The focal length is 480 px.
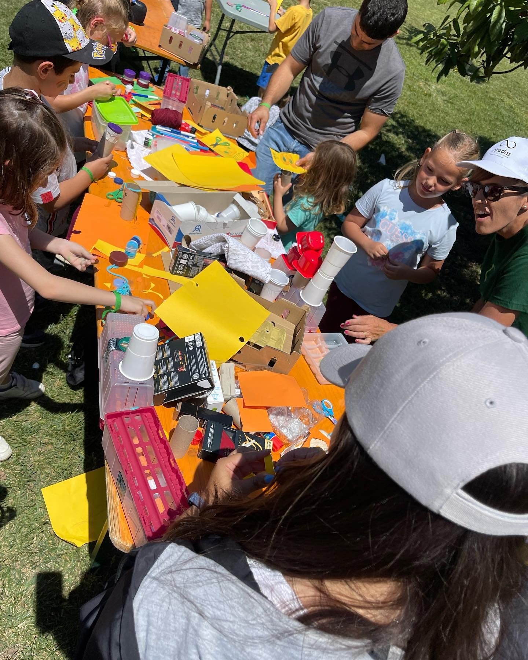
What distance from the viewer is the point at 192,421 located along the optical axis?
1.69 m

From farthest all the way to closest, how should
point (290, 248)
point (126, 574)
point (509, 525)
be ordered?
point (290, 248) > point (126, 574) > point (509, 525)

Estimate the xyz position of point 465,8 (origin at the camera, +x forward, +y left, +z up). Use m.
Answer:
(2.44, -1.02, 1.63)

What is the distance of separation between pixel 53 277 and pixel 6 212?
334 mm

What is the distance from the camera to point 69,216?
397 centimetres

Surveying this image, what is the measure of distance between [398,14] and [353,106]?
724 mm

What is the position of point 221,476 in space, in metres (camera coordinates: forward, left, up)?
(1.50, 0.13, -0.46)

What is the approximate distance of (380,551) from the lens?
90cm

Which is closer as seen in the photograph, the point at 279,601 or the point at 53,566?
the point at 279,601

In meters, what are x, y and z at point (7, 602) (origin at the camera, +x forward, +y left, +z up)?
(2.08, 1.11, -1.18)

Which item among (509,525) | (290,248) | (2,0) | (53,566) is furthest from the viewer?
(2,0)

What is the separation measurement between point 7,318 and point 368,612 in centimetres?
189

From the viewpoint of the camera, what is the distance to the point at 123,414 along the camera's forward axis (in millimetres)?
1694

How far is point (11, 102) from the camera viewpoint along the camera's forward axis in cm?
186

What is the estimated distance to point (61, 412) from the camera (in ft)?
9.33

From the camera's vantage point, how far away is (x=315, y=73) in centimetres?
352

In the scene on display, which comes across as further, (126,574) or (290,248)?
(290,248)

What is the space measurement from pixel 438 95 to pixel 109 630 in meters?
12.2

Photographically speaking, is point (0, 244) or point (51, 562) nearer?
point (0, 244)

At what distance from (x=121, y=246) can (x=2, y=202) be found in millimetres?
668

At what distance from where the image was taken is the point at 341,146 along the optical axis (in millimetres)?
3146

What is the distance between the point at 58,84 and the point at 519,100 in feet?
43.8

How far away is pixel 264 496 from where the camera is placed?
3.56 ft
